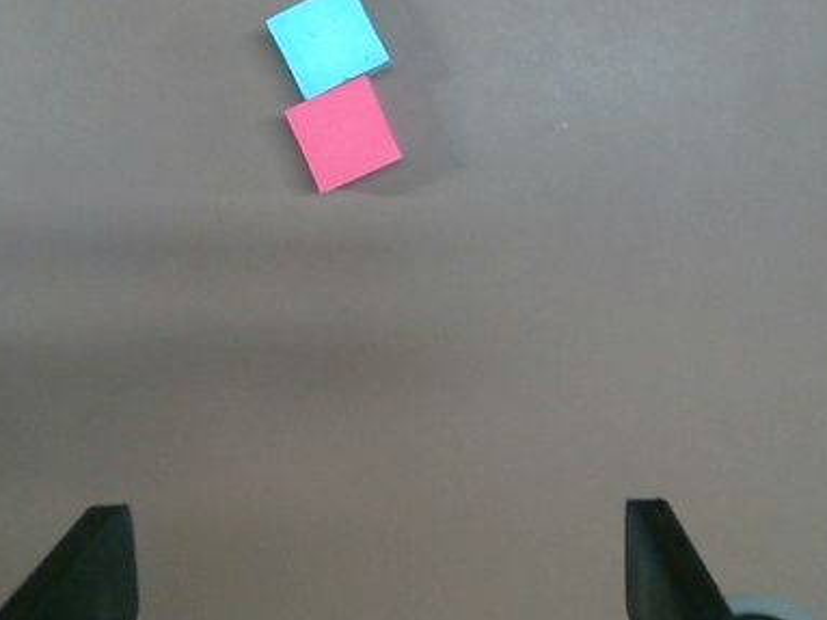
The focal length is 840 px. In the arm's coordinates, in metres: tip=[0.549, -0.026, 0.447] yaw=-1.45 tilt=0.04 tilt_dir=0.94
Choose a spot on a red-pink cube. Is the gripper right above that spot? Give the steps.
Red-pink cube: at (342, 130)
Going straight down, the gripper lands at: (435, 236)
Offset right in the image ≈ -0.058 m
Offset up in the image ≈ 0.078 m
Image right, in the arm's axes = (cos(yaw), sin(yaw)) = (cos(-1.45), sin(-1.45)) = (0.121, -0.993)
Image up, in the arm's axes = (-sin(yaw), cos(yaw)) = (0.993, 0.121)
Move = offset right × image right + offset up × image up = -0.058 × (0.121, -0.993) + 0.078 × (0.993, 0.121) = (0.070, 0.067) m
Target = tip + move = (0.549, -0.026) + (0.070, 0.067) = (0.619, 0.041) m
Distance to move = √(0.070² + 0.067²) = 0.097 m
Lined up (within 0.02 m)? 0.097 ≥ 0.02, so no
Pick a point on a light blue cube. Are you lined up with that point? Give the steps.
Light blue cube: at (329, 42)
Going straight down, the gripper lands at: (435, 236)
Offset right in the image ≈ -0.065 m
Offset up in the image ≈ 0.135 m
Image right, in the arm's axes = (cos(yaw), sin(yaw)) = (cos(-1.45), sin(-1.45)) = (0.121, -0.993)
Image up, in the arm's axes = (-sin(yaw), cos(yaw)) = (0.993, 0.121)
Move = offset right × image right + offset up × image up = -0.065 × (0.121, -0.993) + 0.135 × (0.993, 0.121) = (0.126, 0.081) m
Target = tip + move = (0.549, -0.026) + (0.126, 0.081) = (0.675, 0.055) m
Distance to move = √(0.126² + 0.081²) = 0.150 m
Lined up (within 0.02 m)? 0.150 ≥ 0.02, so no
